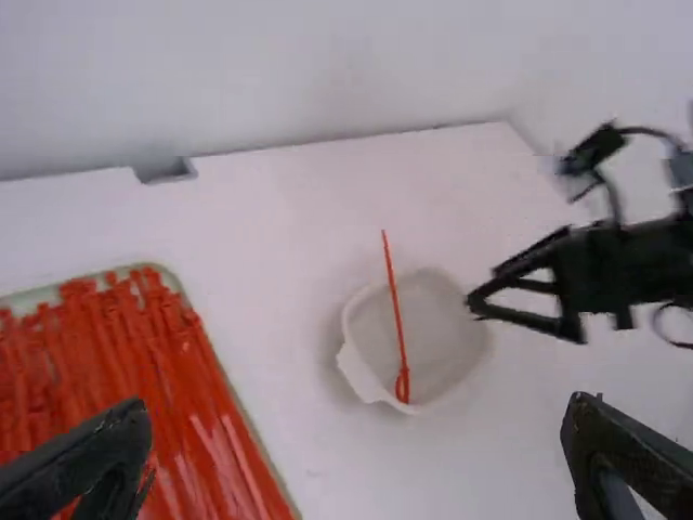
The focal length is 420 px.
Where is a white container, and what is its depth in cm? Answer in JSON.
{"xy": [448, 346], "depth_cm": 51.5}
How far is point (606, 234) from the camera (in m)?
0.27
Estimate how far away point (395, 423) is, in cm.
43.0
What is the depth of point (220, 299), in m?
0.42
